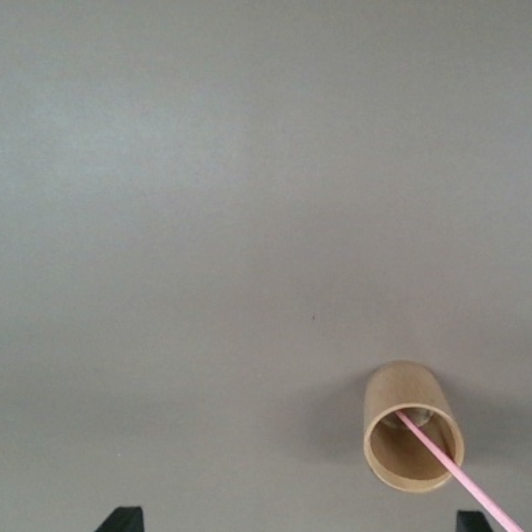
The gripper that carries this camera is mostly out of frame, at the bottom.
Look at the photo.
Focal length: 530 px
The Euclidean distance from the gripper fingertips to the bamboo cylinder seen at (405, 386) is 30.6 centimetres.
